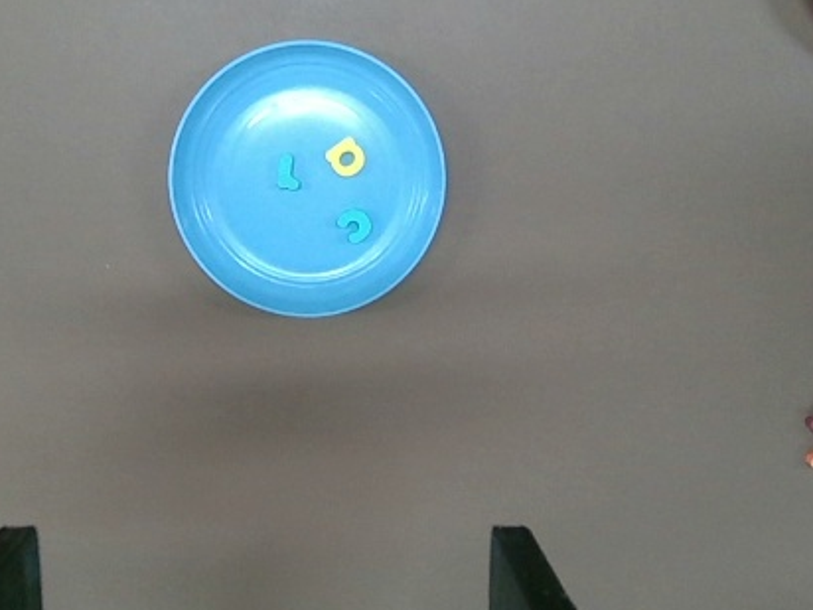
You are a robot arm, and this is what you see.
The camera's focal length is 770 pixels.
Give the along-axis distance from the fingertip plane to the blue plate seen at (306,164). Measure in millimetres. Roughly 407 mm.
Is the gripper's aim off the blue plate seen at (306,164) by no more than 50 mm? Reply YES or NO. NO.
